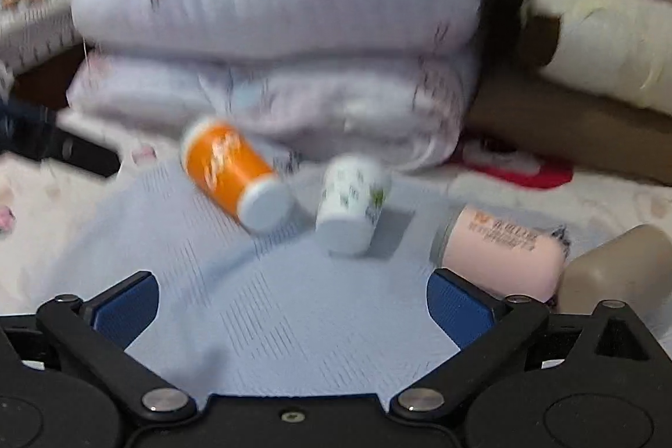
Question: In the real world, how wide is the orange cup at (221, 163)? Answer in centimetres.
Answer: 6.7 cm

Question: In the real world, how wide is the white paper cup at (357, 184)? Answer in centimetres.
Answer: 5.8 cm

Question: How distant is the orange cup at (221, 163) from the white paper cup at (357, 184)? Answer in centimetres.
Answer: 14.3 cm

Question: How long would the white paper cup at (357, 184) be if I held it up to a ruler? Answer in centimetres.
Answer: 10.0 cm

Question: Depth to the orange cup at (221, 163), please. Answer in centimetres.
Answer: 44.9 cm

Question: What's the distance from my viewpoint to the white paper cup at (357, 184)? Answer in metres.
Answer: 0.409 m

